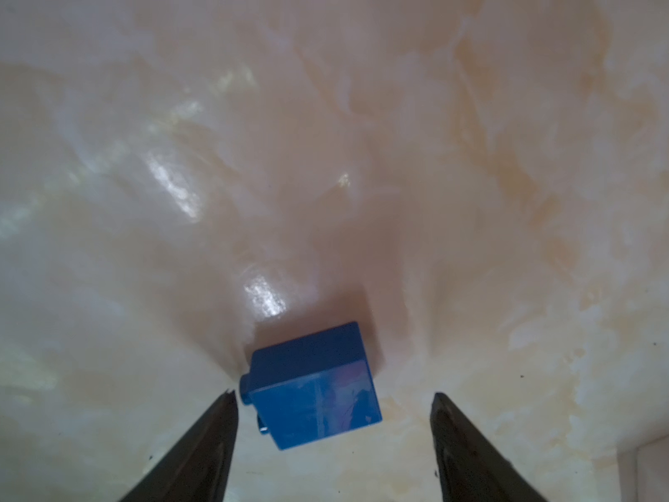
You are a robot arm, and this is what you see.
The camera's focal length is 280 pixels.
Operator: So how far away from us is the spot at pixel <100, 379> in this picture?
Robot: Close to 96 mm.
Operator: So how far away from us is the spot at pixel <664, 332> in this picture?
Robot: Close to 122 mm.
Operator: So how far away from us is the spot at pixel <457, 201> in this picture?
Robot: Close to 83 mm.
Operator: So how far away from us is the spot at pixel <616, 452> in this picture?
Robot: Close to 166 mm.
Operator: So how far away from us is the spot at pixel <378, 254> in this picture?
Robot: Close to 88 mm.
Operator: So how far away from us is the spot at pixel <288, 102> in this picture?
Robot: Close to 66 mm.
